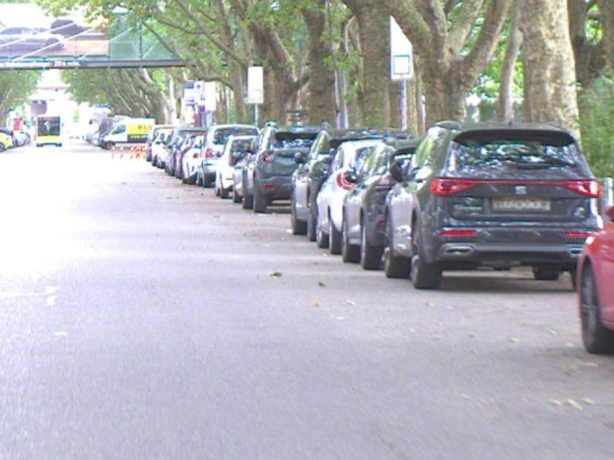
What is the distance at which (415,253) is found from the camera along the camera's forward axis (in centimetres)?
3471

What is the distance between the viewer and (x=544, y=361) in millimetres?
21478

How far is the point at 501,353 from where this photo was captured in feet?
73.6

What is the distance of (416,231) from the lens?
3434cm
